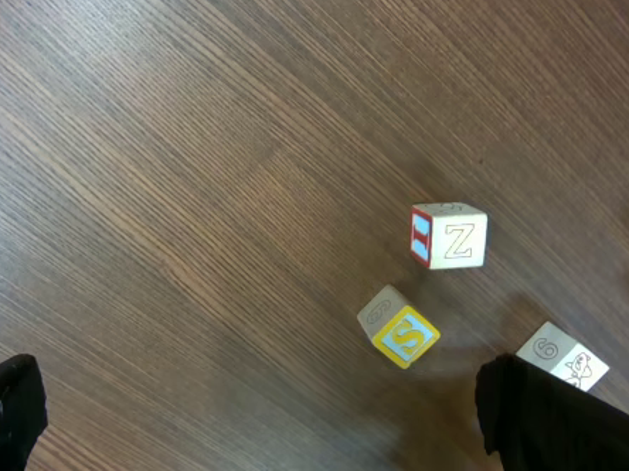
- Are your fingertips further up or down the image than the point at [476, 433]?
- up
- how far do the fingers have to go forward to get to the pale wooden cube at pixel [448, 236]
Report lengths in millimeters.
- around 144 millimeters
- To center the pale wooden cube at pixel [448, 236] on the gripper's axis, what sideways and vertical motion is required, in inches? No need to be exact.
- 4 inches to the right, 2 inches down
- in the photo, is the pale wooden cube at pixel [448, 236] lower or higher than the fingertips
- higher
